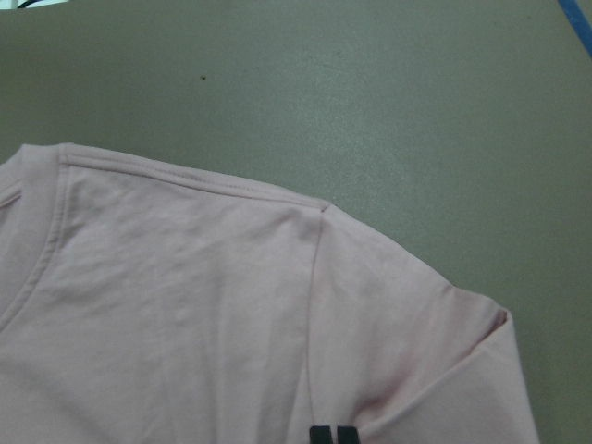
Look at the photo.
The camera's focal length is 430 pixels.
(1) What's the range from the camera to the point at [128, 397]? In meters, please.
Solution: 0.172
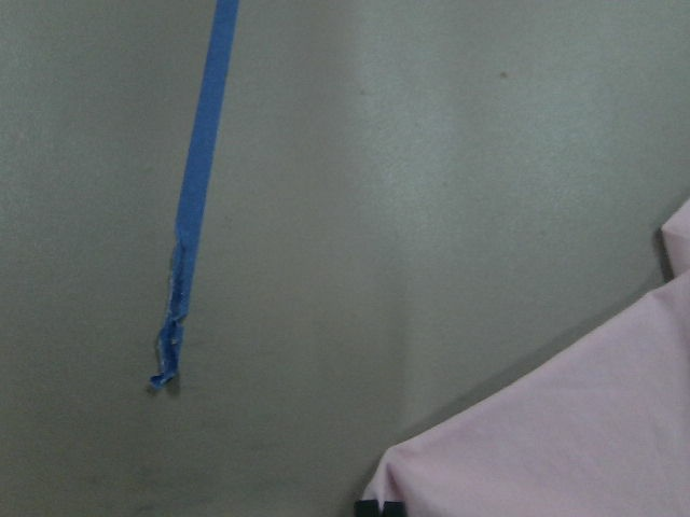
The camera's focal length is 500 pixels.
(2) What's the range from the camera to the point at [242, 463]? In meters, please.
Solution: 0.170
